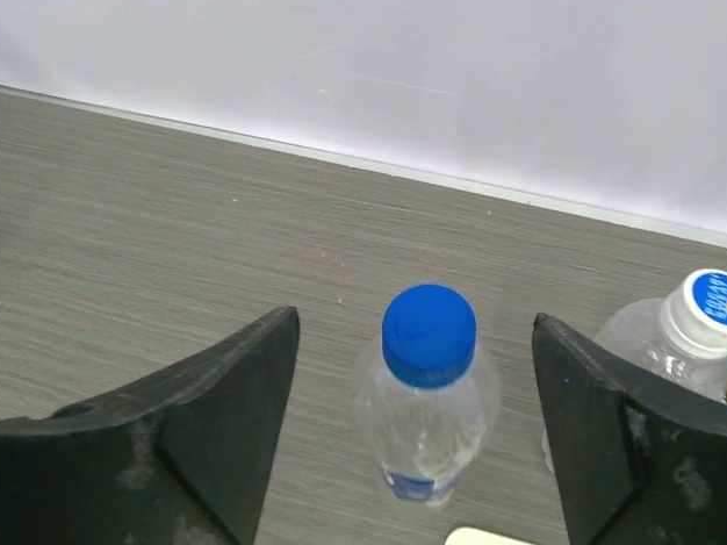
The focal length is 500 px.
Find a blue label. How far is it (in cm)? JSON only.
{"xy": [725, 298], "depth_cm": 19.4}
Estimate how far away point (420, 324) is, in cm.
15.3
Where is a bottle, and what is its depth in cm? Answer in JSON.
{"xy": [427, 388], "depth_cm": 16.0}
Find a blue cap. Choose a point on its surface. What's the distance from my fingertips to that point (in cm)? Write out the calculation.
Where the fingertips would meet: pixel (411, 324), depth ≈ 14.9 cm
Blue cap: pixel (427, 324), depth ≈ 15.3 cm
Forward = object depth − fingertip depth = 15.3 − 14.9 = 0.4 cm
Right of the fingertips ≈ 0.5 cm
Down from the fingertips ≈ 0.1 cm
Total distance = √(forward² + right² + down²) = √(0.4² + 0.5² + 0.1²) = 0.6 cm
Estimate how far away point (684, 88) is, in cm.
37.7
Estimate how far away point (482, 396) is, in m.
0.186
